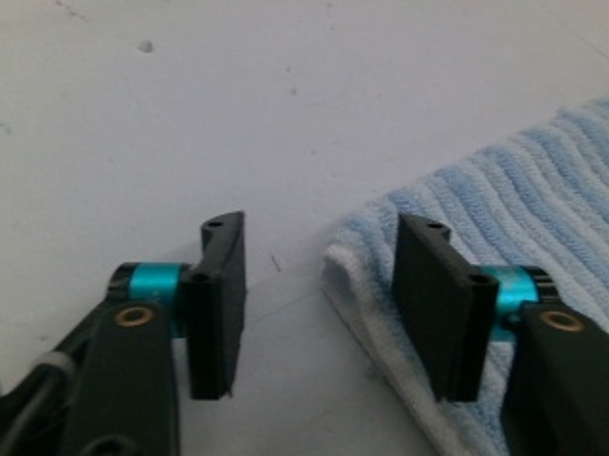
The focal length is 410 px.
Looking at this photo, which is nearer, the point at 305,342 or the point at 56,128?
the point at 305,342

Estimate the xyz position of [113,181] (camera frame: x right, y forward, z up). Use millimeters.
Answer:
(-58, 121, 14)

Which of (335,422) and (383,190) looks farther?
(383,190)

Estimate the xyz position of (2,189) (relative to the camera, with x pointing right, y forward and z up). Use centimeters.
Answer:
(-8.7, 11.4, 1.1)

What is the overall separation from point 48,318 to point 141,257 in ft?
0.087

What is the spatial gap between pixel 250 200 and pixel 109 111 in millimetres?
59

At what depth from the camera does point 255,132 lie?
141mm

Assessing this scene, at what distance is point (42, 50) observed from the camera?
5.78 inches

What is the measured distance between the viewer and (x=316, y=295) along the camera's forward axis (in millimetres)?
112

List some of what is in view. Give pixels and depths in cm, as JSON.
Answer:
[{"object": "towel", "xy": [564, 208], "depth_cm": 14.2}]

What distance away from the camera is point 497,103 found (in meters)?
0.168

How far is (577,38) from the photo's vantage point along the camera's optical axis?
203mm

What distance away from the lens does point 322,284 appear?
0.374ft

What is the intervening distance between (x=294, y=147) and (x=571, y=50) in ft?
0.495

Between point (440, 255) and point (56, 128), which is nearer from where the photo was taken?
point (440, 255)

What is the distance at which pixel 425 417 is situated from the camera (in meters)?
0.098

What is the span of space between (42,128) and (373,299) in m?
0.115

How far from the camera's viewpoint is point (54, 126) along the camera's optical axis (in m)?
0.129
